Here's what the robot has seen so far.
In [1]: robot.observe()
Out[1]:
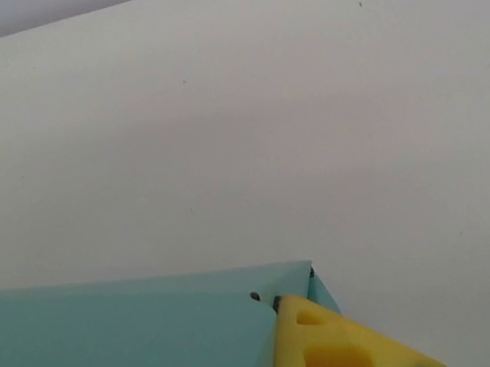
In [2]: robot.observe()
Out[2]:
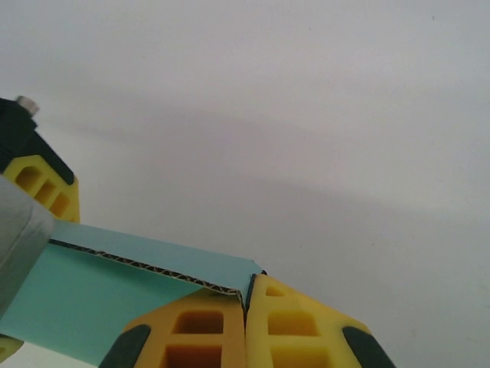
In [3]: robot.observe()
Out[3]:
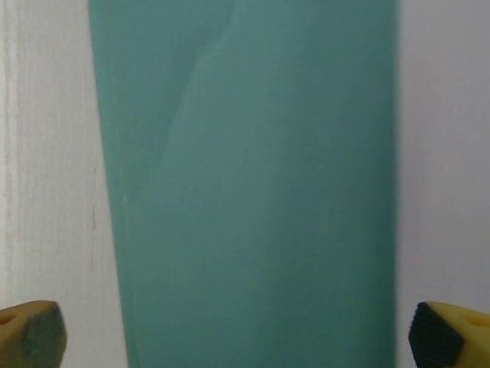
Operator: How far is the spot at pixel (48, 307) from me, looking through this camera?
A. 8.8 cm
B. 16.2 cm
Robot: A.
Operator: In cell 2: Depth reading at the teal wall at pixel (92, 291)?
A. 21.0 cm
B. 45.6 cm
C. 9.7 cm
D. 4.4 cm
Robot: C.
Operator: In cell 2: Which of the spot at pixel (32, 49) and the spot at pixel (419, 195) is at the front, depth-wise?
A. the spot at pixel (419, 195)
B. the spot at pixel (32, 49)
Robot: A.
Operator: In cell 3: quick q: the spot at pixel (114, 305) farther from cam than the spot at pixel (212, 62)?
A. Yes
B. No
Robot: A.
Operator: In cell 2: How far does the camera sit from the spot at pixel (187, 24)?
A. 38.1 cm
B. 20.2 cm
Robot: A.
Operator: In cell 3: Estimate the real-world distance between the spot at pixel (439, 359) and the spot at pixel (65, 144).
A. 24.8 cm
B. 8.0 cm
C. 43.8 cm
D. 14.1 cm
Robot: D.
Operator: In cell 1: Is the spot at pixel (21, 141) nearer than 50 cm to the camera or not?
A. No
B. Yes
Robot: B.
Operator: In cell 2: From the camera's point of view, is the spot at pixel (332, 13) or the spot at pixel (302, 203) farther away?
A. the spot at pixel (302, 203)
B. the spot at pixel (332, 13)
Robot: B.
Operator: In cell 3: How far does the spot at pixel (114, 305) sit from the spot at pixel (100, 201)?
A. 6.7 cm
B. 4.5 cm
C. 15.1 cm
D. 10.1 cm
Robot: B.
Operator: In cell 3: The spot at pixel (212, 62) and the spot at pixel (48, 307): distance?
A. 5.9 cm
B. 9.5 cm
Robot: B.
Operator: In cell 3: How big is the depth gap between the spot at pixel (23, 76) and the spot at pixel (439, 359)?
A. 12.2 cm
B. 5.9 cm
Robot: B.
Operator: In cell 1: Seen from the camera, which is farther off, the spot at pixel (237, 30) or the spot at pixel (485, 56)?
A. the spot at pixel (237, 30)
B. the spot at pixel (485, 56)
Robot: A.
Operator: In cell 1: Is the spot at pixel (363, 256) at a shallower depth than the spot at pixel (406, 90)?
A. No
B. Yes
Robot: B.
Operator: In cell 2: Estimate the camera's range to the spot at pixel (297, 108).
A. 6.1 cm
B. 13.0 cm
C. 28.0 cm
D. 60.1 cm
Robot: C.
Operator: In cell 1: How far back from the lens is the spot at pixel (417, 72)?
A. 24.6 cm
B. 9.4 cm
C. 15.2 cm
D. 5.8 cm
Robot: A.
